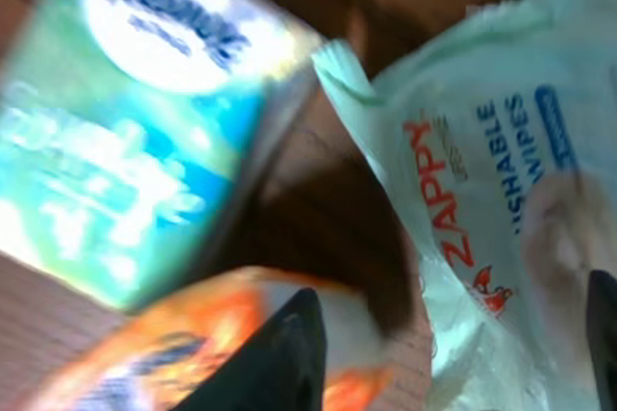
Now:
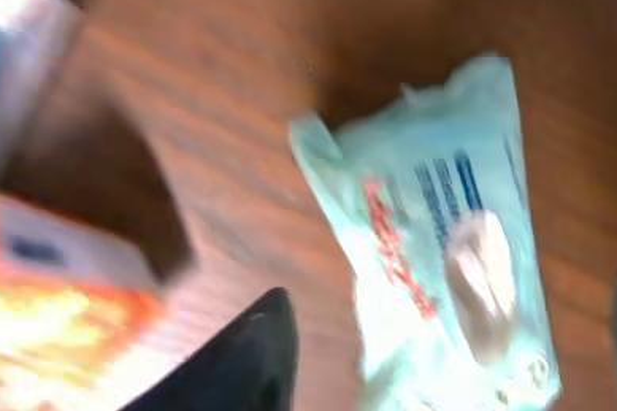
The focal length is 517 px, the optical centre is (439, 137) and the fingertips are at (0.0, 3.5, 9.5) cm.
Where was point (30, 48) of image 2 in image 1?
[291, 102]
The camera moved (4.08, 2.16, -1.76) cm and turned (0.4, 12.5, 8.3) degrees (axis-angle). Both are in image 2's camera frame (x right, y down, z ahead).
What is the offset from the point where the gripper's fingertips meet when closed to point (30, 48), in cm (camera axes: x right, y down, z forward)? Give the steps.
Match in image 1: (291, 102)
Lens distortion: small
Without the rotation = (291, 102) rotated by (-0.4, -12.5, -8.3) degrees = (155, 135)
Shift in x = 155 - 30 = 125 px
Pixels from centre = 155 - 439 = -284 px
Depth = (focal length * move right - pixels from centre * move ahead) / shift = (517 * 4.08 - (-284) * (-1.76)) / 125 = (2109.36 - 499.84) / 125 = 1609.52 / 125 = 12.9 cm
Right of the camera = (x - centre x) * depth / focal length = (30 - 439) * 12.9 / 517 = -10.2 cm
Down from the camera = (y - centre y) * depth / focal length = (48 - 137) * 12.9 / 517 = -2.2 cm
From the fingertips = (right, down, depth) - fingertips = (-10.2, -2.2, 12.9) - (0.0, 3.5, 9.5) = (-10.2, -5.7, 3.4) cm
Would the fingertips close on that exact spot? no
